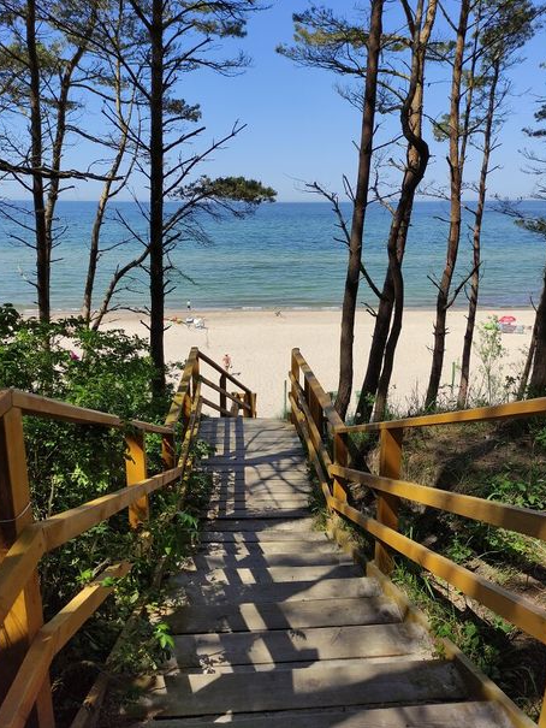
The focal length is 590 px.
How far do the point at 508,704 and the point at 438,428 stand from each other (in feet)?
11.7

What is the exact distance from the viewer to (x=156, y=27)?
7.19m

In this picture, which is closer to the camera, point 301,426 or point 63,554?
point 63,554

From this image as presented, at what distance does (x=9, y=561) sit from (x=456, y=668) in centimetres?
181

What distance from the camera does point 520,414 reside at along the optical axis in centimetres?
198

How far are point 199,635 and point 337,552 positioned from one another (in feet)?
4.89

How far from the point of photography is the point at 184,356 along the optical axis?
20.3m

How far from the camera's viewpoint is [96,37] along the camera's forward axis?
27.7ft

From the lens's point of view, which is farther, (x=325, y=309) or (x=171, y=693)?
(x=325, y=309)

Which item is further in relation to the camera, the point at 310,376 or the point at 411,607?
the point at 310,376

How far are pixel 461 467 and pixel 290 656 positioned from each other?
2490 mm

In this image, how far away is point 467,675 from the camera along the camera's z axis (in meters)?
2.26

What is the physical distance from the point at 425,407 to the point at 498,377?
8726 millimetres

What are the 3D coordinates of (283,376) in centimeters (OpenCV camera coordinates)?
(31, 36, 1791)

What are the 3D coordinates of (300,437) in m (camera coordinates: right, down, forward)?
(0.34, 0.92, 7.37)

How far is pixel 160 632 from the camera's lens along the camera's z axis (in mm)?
2234

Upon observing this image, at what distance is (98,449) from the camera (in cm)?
265

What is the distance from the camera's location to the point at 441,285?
397 inches

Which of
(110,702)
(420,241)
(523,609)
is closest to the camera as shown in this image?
(523,609)

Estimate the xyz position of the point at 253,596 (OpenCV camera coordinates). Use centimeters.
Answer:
(-11, 125, 319)

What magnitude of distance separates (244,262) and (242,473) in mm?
40346

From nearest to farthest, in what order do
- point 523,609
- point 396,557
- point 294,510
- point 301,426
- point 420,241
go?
point 523,609, point 396,557, point 294,510, point 301,426, point 420,241

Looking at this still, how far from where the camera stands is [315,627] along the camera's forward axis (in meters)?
2.81
